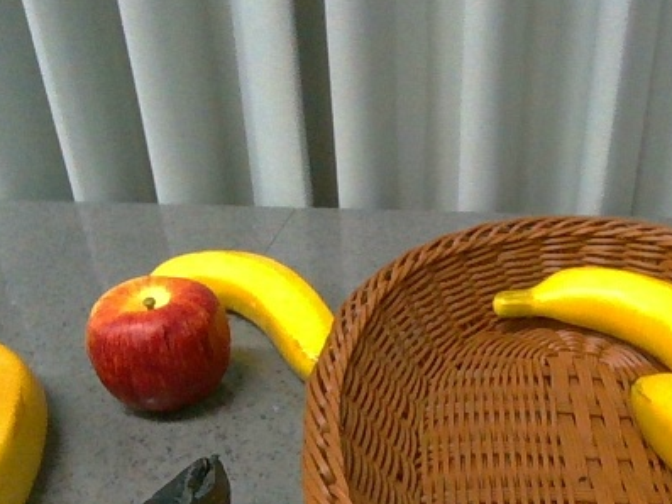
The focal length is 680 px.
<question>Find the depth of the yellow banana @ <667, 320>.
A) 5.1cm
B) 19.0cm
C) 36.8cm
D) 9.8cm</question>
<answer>C</answer>
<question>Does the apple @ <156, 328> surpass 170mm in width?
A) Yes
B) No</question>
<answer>B</answer>
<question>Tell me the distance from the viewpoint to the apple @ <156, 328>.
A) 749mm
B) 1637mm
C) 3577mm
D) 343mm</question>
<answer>D</answer>
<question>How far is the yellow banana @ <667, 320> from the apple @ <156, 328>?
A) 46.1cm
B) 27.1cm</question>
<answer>B</answer>
